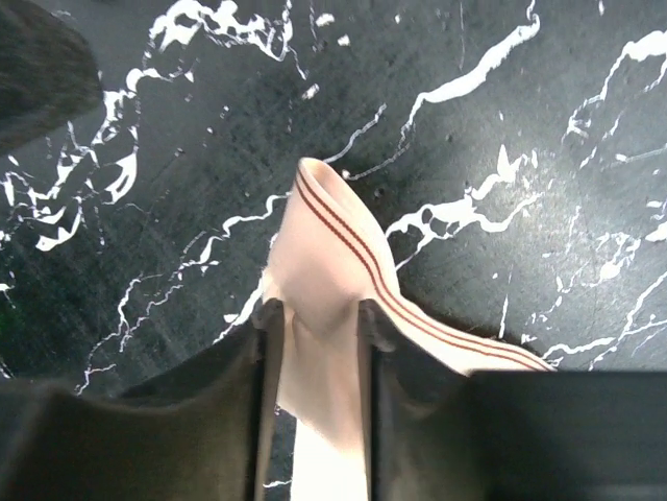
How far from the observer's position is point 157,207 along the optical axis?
0.217 metres

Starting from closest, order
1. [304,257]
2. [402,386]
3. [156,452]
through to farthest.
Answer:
[156,452] < [402,386] < [304,257]

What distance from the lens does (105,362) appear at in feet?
0.788

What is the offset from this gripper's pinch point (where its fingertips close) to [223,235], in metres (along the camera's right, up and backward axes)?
(-0.046, 0.026, -0.062)

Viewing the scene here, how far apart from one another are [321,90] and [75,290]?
0.164 m

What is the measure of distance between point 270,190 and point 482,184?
0.090 m

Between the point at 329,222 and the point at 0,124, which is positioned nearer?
the point at 0,124

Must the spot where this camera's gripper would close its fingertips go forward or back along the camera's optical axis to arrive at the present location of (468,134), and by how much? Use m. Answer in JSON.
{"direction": "forward", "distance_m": 0.029}

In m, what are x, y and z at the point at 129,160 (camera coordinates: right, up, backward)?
(-0.097, 0.043, -0.216)

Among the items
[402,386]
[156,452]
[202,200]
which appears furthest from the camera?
[202,200]

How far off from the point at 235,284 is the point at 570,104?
0.523 feet

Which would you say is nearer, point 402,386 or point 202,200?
point 402,386

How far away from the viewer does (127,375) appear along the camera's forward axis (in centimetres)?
23.8

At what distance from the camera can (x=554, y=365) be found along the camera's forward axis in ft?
0.605

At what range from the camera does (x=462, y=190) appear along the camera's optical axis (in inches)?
7.16

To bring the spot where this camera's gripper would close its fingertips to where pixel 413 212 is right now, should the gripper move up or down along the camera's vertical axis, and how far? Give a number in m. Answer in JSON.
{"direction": "up", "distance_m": 0.035}

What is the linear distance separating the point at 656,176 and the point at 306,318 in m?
0.139

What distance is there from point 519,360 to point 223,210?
144 millimetres

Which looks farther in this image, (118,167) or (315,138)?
(118,167)

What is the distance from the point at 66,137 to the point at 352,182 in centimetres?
14.5

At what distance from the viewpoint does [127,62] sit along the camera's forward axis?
0.682 feet

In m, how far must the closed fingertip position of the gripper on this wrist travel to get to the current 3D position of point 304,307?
0.008

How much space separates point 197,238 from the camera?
215 mm

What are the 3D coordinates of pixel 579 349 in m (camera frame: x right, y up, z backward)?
(0.101, -0.040, -0.181)

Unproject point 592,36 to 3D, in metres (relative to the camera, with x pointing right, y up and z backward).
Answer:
(0.094, 0.078, -0.162)

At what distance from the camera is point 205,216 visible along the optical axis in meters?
0.212

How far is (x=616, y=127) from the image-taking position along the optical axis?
165mm
